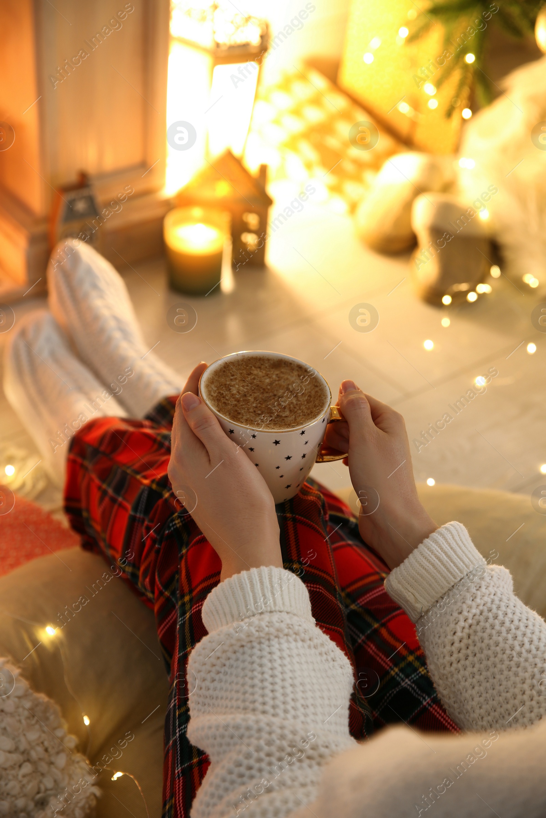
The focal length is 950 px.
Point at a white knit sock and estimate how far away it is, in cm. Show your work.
Location: (106, 326)
Opposite edges: (57, 245), (154, 406)
Apparent span = sqrt((154 - 57)**2 + (406 - 245)**2) = 188 px
Actual span ~ 20.0 cm
Depth = focal length * actual span / apparent span = 950 * 20.0 / 188 = 101.1 cm
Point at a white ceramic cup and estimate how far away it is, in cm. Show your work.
Location: (279, 444)
Opposite edges: (232, 354), (305, 479)
Apparent span = sqrt((305 - 232)**2 + (479 - 354)**2) = 145 px
Actual span ~ 10.0 cm
Depth = focal length * actual span / apparent span = 950 * 10.0 / 145 = 65.5 cm
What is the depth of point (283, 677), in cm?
56.3
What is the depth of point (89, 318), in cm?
100.3
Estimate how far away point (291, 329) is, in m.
1.296
